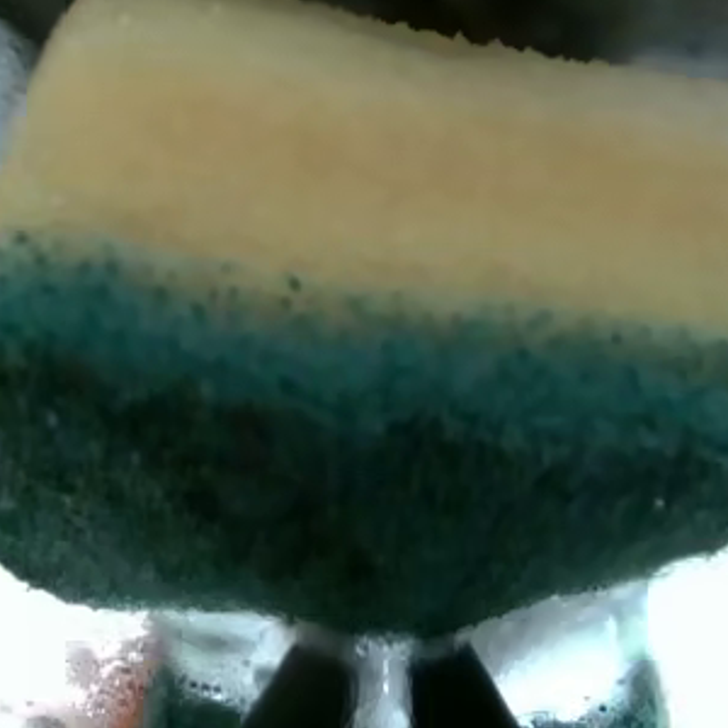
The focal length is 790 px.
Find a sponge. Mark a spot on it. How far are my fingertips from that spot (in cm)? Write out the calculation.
Where the fingertips would meet: pixel (373, 638), depth ≈ 9.5 cm
Sponge: pixel (450, 323), depth ≈ 5.8 cm
Ahead = object depth − fingertip depth = 5.8 − 9.5 = -3.7 cm
Right of the fingertips ≈ 0.6 cm
Down from the fingertips ≈ -3.6 cm
Total distance = √(ahead² + right² + down²) = √((-3.7)² + 0.6² + (-3.6)²) = 5.2 cm
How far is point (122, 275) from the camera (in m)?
0.057
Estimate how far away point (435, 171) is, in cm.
6.1
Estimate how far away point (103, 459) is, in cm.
6.3
